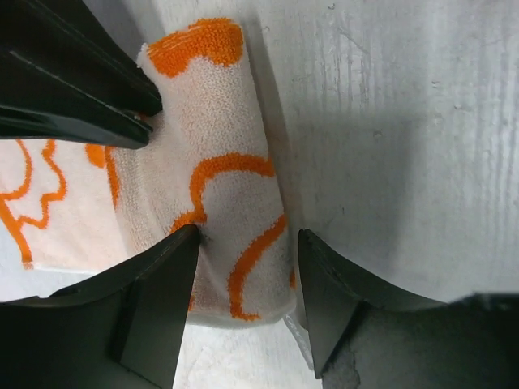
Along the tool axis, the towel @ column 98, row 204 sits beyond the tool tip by 41 mm.
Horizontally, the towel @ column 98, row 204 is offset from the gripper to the left.
